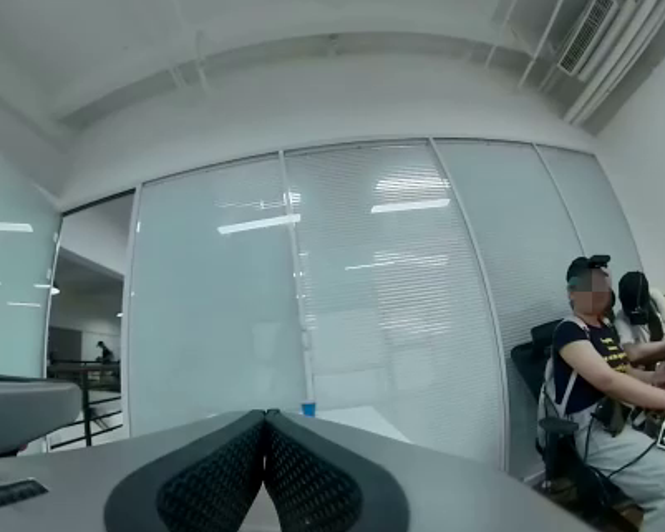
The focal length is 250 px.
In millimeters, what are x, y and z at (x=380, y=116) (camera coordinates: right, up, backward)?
(402, 1118, -1804)

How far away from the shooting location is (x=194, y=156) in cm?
157.1

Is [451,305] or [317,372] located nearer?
[317,372]

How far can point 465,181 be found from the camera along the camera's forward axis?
1.660 meters

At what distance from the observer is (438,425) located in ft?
3.811

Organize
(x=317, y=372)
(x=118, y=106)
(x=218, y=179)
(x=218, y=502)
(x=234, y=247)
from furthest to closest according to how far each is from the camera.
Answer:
(x=118, y=106)
(x=218, y=179)
(x=234, y=247)
(x=317, y=372)
(x=218, y=502)

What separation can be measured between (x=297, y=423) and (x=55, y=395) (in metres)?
0.129

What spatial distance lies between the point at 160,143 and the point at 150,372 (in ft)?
5.778

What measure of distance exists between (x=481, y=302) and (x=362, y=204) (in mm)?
888

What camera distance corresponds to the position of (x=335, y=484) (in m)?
0.059

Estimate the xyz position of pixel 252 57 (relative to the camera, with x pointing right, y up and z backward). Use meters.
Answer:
(-0.633, 2.027, -1.948)

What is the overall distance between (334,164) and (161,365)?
1626 millimetres

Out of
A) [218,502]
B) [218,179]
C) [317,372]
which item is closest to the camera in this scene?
[218,502]

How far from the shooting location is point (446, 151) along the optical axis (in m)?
1.739

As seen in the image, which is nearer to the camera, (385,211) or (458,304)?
(458,304)

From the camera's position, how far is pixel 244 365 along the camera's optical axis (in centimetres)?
116.2

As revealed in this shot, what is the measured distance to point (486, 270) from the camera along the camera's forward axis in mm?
1457

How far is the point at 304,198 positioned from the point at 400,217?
58.5 cm

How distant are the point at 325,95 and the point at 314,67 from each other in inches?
18.45

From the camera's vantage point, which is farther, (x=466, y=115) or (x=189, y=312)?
(x=466, y=115)

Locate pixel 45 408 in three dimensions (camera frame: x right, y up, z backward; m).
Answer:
(-0.136, -0.071, -0.059)

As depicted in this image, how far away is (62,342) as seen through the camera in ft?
5.678

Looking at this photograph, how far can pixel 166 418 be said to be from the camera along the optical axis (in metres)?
1.005
